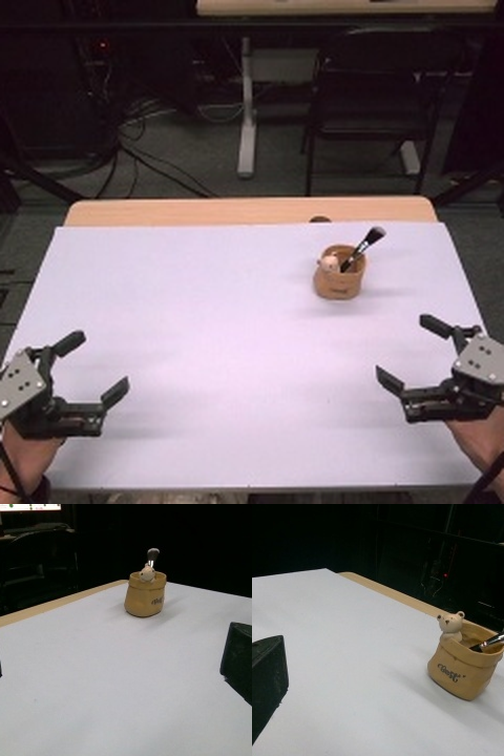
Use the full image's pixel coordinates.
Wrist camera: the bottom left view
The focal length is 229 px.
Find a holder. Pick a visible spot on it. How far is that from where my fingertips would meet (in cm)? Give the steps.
Where the fingertips would meet: pixel (114, 634), depth: about 11.2 cm
Holder: pixel (144, 594), depth: about 45.1 cm
Forward = object depth - fingertip depth = 45.1 - 11.2 = 33.9 cm
Right of the fingertips: about 8.9 cm
Down from the fingertips: about -7.2 cm
Straight-line distance = sqrt(forward^2 + right^2 + down^2) = sqrt(33.9^2 + 8.9^2 + (-7.2)^2) = 35.8 cm
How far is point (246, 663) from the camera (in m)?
0.086
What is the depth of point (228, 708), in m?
0.254
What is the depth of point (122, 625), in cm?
44.9
